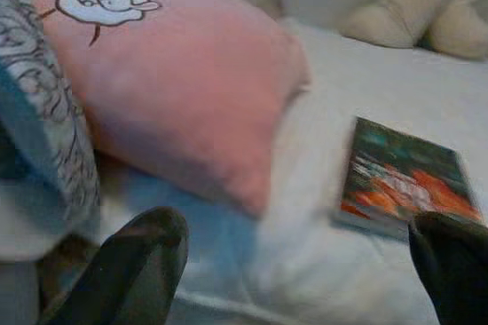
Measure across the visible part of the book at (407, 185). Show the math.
Real size ≈ 14.2 cm
Edge pixels: (347, 170), (474, 203)
Apparent size = sqrt((474 - 347)^2 + (203 - 170)^2) = 131 px
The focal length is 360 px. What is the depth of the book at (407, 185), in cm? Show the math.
Distance = focal length * real size / apparent size = 360 * 14.2 / 131 = 39.0 cm
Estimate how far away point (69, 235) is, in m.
0.30
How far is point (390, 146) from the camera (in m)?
0.43
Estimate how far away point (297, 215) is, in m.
0.32
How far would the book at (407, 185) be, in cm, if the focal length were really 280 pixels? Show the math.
Distance = focal length * real size / apparent size = 280 * 14.2 / 131 = 30.4 cm
